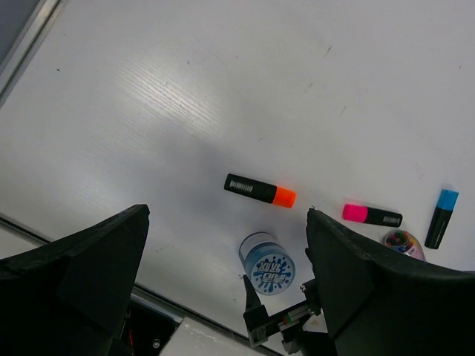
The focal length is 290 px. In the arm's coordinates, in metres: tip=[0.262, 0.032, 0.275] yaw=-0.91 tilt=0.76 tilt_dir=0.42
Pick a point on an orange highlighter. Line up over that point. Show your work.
Orange highlighter: pixel (260, 190)
Going straight down, the gripper lands at: (193, 164)
Offset right in the image ≈ 0.092 m
Offset up in the image ≈ -0.038 m
Image right, in the arm's axes = (cos(yaw), sin(yaw)) = (cos(-0.91), sin(-0.91)) = (0.614, -0.790)
Image up, in the arm's axes = (-sin(yaw), cos(yaw)) = (0.790, 0.614)
Move = offset right × image right + offset up × image up = 0.092 × (0.614, -0.790) + (-0.038) × (0.790, 0.614) = (0.026, -0.096) m
New position = tip + move = (0.262, 0.032) + (0.026, -0.096) = (0.288, -0.064) m
Distance to move = √(0.026² + (-0.096)²) = 0.099 m
Lined up to begin with (within 0.02 m)? 0.099 ≥ 0.02, so no
